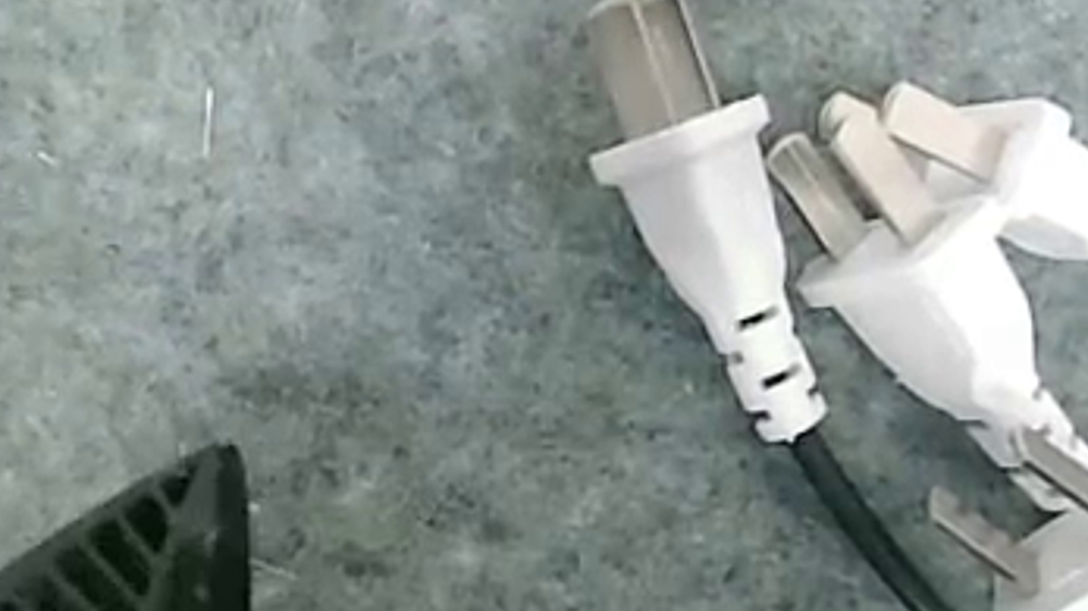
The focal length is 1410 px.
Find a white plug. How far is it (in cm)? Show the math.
Pixel: (1064, 198)
Edge pixels: (1017, 246), (1083, 147)
Apparent size = √((1083 - 1017)² + (246 - 147)²) = 119 px
Actual size ≈ 1.3 cm
Distance = focal length × actual size / apparent size = 1410 × 1.3 / 119 = 15.4 cm
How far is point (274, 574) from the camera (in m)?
0.151
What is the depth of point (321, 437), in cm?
15.5
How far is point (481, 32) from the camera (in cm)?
17.0
